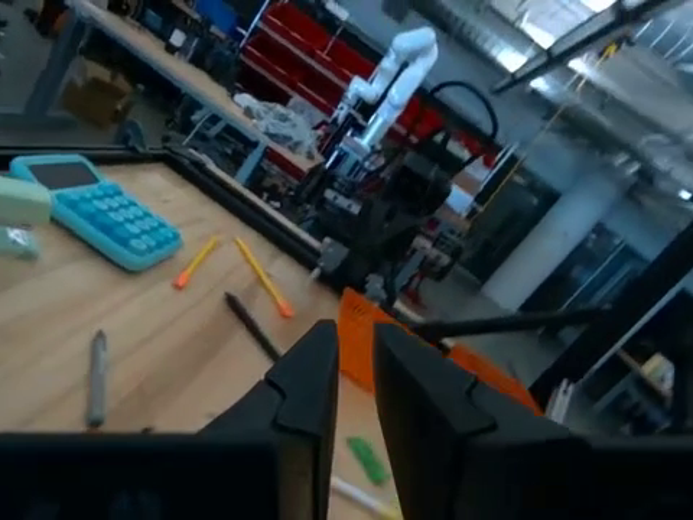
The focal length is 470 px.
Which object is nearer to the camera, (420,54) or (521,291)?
(420,54)

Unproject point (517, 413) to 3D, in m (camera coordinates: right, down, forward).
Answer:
(0.023, 0.021, 0.065)

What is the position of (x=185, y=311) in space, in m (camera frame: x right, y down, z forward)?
(-0.152, 0.048, 0.430)

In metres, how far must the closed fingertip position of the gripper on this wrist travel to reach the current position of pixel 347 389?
0.42

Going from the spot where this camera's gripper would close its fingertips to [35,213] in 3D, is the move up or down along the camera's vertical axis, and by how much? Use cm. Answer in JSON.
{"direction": "up", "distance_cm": 5.6}

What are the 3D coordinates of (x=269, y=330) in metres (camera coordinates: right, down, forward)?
(-0.085, 0.076, 0.505)

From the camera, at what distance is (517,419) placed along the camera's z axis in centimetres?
6.3

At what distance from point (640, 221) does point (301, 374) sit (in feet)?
19.47

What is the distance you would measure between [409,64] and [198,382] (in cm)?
254.7

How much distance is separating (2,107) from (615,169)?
546.5cm

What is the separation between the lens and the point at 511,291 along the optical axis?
17.520 ft

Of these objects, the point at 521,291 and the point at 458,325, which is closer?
the point at 458,325

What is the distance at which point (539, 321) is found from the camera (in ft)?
2.46

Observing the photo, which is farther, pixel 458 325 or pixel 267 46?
pixel 267 46

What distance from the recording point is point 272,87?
16.763 ft

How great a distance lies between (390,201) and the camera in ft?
1.90

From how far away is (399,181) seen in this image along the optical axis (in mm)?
578

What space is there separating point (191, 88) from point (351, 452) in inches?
95.90

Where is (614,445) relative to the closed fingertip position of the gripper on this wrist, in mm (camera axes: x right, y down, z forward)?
(17, -6, -73)

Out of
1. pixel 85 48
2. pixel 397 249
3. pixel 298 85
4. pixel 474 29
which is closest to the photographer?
pixel 397 249

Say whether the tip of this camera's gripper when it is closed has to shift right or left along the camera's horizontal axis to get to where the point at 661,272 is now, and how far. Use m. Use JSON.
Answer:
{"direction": "right", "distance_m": 0.460}

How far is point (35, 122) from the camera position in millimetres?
2664

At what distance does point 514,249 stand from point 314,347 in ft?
18.26

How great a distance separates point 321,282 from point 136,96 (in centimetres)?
386.6

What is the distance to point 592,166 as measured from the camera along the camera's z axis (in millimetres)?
5126

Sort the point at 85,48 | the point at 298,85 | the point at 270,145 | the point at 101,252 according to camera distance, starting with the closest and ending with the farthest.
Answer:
the point at 101,252, the point at 270,145, the point at 85,48, the point at 298,85

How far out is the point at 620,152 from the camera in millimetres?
5061
